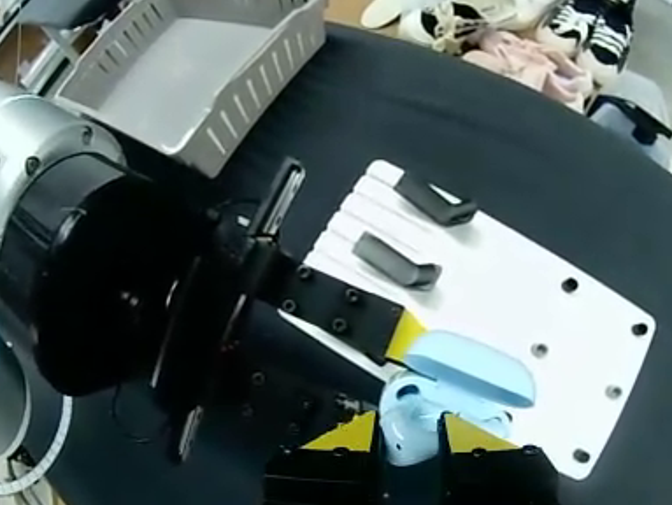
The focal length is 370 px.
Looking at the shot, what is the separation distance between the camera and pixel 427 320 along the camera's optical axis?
276mm

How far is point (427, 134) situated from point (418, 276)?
153 mm

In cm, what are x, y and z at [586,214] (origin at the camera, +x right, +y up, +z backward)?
(22.6, 3.9, -28.1)

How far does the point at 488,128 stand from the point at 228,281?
0.297m

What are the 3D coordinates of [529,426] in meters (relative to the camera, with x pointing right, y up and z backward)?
(0.144, -0.136, -0.234)

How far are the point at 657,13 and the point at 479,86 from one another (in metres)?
2.358

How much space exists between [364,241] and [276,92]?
0.215 metres

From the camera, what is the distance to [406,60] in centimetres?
37.0

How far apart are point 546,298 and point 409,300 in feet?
0.369

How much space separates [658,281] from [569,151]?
15.7 cm

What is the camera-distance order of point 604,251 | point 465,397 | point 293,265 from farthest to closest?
point 604,251 > point 293,265 > point 465,397

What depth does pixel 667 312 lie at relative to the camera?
23.7 centimetres

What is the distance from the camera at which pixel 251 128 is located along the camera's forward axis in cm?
37.5

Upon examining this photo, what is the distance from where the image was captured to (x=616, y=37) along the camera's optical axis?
0.523 m

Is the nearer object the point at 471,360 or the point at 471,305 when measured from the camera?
the point at 471,360

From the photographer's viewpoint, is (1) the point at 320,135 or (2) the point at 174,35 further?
(2) the point at 174,35

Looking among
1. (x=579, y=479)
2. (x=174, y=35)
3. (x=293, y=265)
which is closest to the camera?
(x=293, y=265)

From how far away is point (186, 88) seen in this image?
1.390 ft

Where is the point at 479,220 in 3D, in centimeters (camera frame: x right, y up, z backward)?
(11.8, 2.8, -29.0)

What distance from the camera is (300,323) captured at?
0.295 meters

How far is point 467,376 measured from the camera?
4.23 inches

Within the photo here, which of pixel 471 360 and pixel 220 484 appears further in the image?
pixel 220 484

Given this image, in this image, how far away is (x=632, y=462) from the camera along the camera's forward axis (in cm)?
20.6
